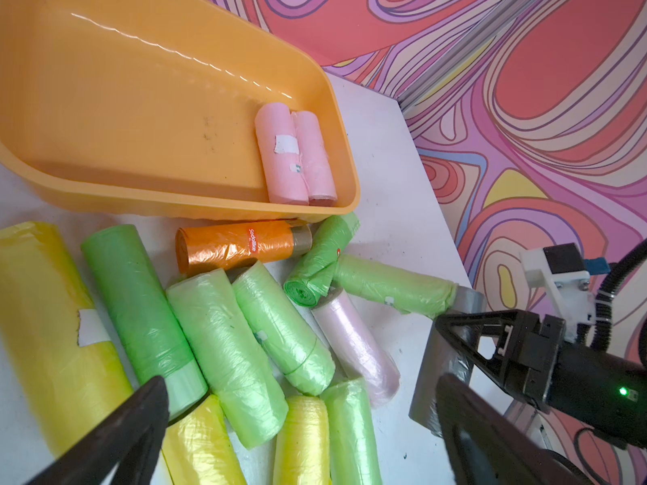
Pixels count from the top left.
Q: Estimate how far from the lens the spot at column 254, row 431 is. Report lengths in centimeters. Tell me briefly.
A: Somewhere near 22.1 centimeters.
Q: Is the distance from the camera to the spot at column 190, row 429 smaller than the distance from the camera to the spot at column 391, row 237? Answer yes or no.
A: yes
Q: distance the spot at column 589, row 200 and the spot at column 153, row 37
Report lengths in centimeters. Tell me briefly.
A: Around 75.1 centimeters.
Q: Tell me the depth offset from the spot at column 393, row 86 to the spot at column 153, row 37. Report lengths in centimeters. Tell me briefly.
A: Approximately -41.5 centimeters.
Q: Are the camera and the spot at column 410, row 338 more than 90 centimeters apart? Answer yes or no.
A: no
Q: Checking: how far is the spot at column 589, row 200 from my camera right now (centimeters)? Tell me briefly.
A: The spot at column 589, row 200 sits about 54.8 centimeters away.
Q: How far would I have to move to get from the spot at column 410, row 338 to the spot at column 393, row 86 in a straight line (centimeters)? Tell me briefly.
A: Around 59.0 centimeters, point to point.
